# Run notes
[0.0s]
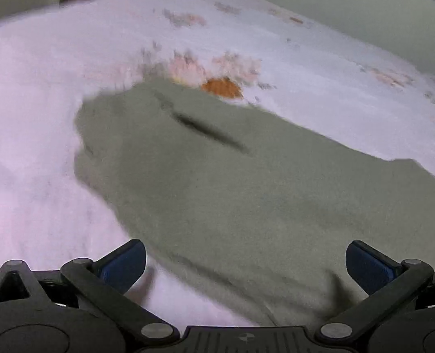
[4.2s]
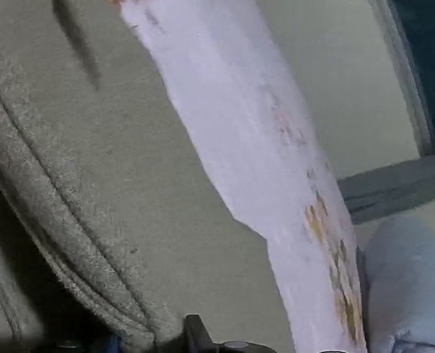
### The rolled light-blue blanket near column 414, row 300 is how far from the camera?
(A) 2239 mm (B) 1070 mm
B

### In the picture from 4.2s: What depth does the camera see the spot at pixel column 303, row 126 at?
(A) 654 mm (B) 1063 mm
B

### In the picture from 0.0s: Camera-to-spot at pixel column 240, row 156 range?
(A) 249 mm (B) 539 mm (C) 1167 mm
A

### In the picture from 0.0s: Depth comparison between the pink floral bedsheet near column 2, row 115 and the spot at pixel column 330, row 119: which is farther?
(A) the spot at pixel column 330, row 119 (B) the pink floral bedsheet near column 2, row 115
A

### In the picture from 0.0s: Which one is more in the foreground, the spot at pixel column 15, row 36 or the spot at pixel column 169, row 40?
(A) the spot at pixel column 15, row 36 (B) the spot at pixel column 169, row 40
A

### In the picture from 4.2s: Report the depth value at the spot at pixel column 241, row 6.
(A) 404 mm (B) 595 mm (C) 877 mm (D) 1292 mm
C

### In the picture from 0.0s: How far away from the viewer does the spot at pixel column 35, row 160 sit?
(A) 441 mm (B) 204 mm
B

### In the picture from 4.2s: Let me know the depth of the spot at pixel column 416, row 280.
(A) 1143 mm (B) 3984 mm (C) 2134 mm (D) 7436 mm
A

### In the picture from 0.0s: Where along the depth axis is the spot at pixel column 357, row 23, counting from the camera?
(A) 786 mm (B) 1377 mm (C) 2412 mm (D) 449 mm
B

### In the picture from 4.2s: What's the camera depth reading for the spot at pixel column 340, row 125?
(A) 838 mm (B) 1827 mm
B

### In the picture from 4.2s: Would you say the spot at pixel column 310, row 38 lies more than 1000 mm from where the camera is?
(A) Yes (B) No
A

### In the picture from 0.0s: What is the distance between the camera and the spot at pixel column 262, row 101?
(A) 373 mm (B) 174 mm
A

